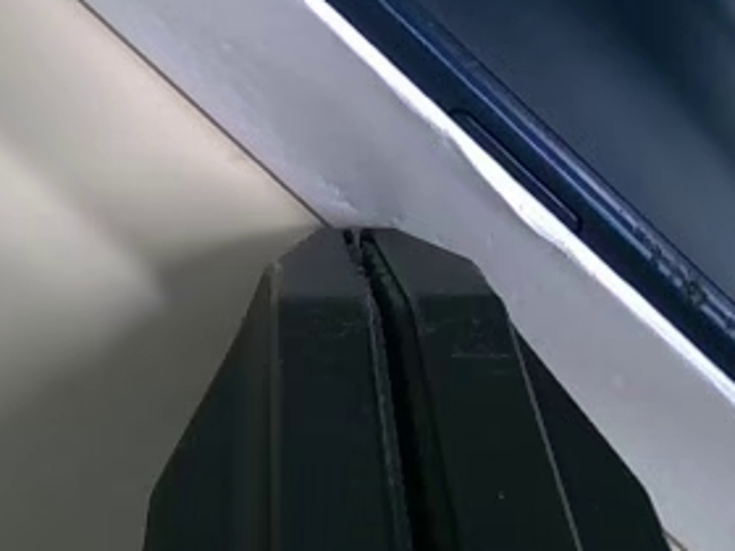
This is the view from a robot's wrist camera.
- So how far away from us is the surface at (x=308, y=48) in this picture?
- About 9.0 centimeters
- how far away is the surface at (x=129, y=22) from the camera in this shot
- About 9.7 centimeters
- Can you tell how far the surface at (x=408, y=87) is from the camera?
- About 8.9 centimeters
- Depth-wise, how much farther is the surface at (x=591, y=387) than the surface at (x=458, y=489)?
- About 3.9 centimeters
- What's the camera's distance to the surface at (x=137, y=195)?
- About 9.5 centimeters
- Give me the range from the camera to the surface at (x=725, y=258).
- About 10.7 centimeters
